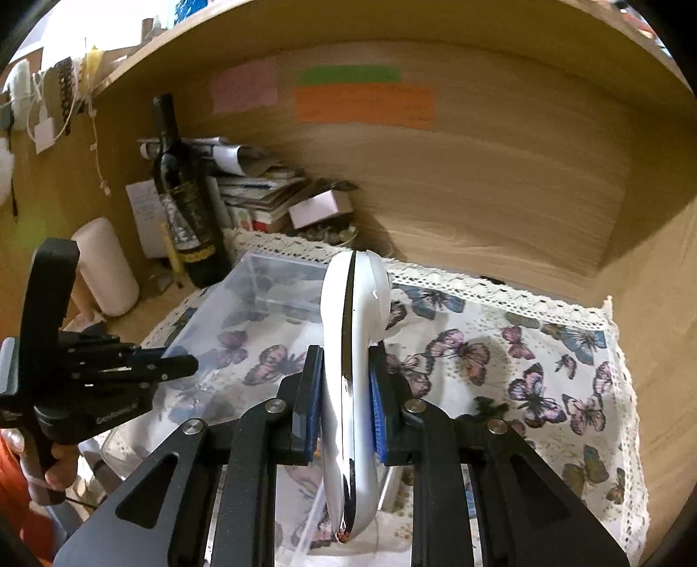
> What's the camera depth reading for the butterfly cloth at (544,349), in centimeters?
25.4 centimetres.
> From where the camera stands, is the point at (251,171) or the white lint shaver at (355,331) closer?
The white lint shaver at (355,331).
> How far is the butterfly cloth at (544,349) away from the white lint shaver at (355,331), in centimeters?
29.0 centimetres.
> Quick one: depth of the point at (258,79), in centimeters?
31.9 centimetres.
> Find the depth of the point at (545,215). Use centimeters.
29.3 centimetres.
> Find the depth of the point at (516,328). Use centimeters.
28.3 centimetres.
